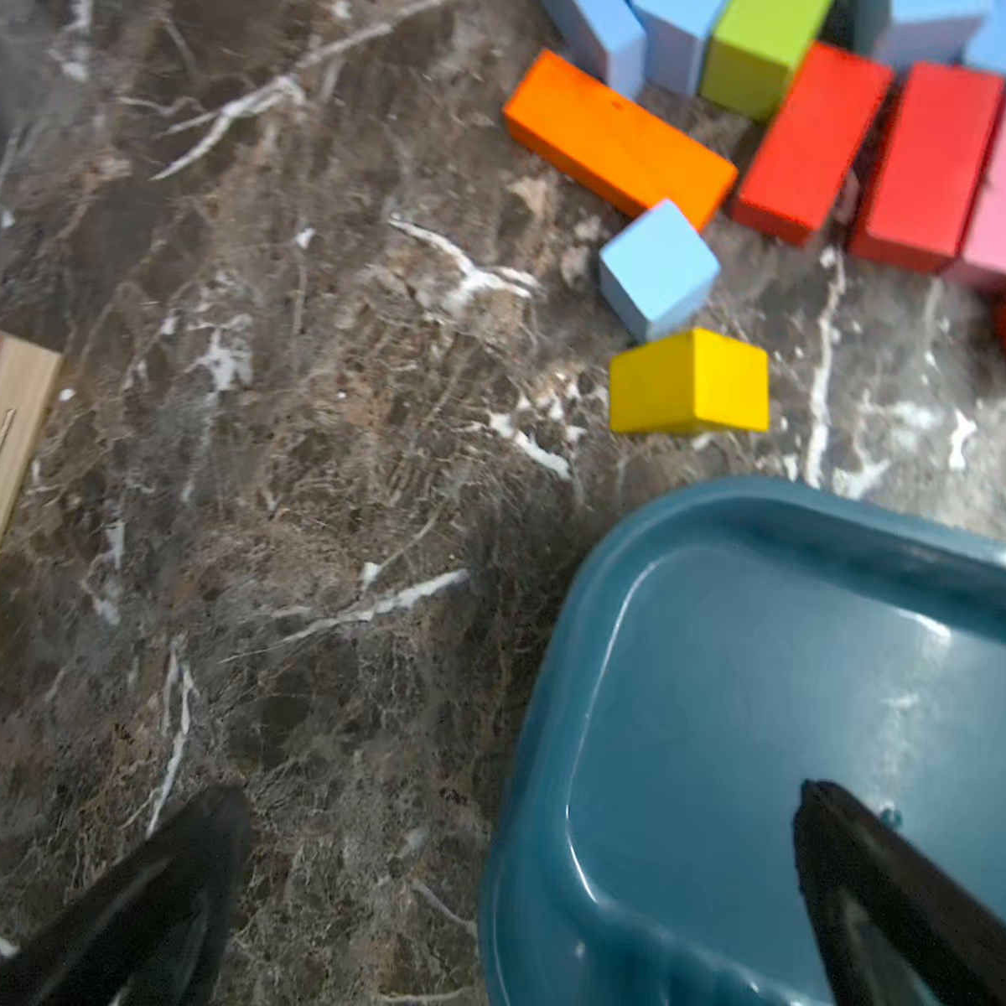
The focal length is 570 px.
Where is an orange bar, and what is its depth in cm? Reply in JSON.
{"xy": [600, 137], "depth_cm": 21.5}
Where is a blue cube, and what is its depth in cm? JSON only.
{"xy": [655, 263], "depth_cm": 19.2}
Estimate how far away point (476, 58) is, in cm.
24.3
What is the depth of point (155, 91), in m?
0.27
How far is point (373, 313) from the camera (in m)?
0.24
